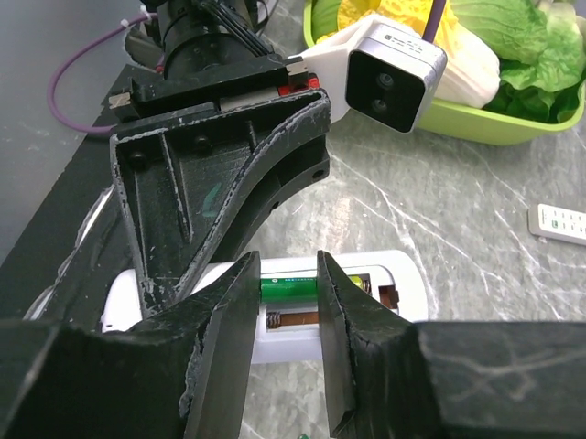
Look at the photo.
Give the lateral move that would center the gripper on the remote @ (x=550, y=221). Measured sideways from the fingers, the position of the remote @ (x=550, y=221) is 12.4 in to the right.
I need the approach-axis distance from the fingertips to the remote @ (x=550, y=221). Measured along the approach axis, the fingertips are short of the remote @ (x=550, y=221) by 7.8 in.
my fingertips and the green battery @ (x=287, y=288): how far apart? Measured at the fingertips, my distance to the green battery @ (x=287, y=288) is 0.4 in.
